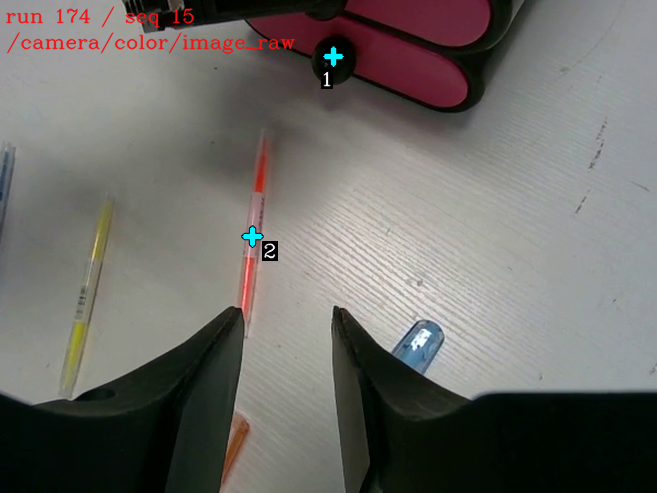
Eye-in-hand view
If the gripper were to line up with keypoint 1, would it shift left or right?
Right.
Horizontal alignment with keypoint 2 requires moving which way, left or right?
Left.
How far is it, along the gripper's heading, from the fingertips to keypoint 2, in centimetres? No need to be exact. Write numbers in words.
Thirteen centimetres.
